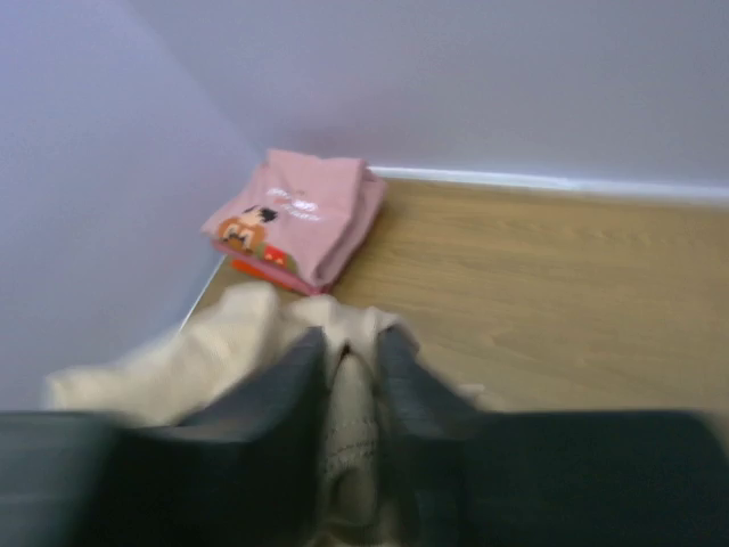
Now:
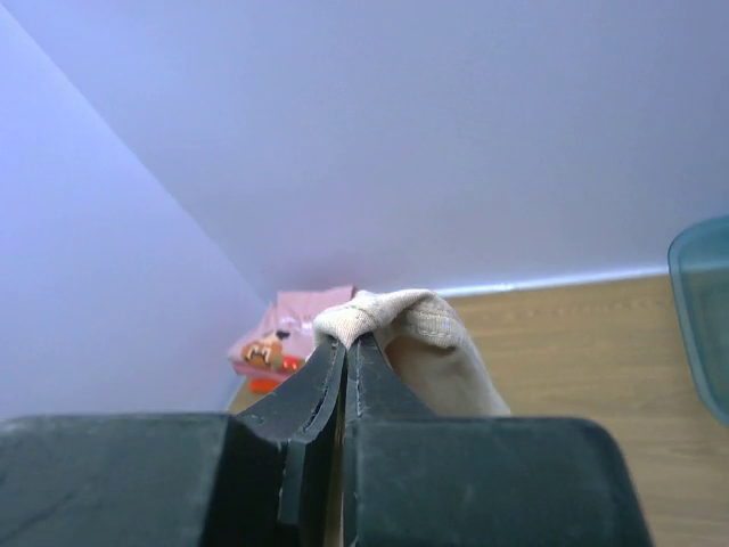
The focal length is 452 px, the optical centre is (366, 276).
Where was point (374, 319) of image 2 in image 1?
moved
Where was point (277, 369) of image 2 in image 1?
[259, 258]
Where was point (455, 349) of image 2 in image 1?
moved
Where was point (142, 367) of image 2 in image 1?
[99, 237]
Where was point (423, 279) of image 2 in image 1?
[456, 160]
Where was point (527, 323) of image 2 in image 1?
[593, 247]
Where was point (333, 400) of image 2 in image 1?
on the gripper
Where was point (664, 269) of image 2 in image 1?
out of view
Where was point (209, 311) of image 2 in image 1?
[183, 166]
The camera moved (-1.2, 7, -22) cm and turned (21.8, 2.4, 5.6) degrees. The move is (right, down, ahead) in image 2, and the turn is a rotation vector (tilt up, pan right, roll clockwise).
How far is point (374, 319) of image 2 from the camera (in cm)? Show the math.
In image 1: it moved, so can't triangulate
Estimated depth ≈ 13.8 cm
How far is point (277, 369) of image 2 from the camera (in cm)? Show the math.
In image 1: (259, 258)
Lens distortion: small
Without the rotation = (259, 258) rotated by (-21.8, -2.4, -5.6) degrees = (238, 450)
Parallax in y = 450 − 369 = 81 px
Pixels from centre = 450 − 276 = 174 px
Depth = (focal length × move down − pixels from centre × move ahead) ÷ parallax = (452 × 7 − 174 × (-22)) ÷ 81 = (3164 − (-3828)) ÷ 81 = 6992 ÷ 81 = 86.3 cm
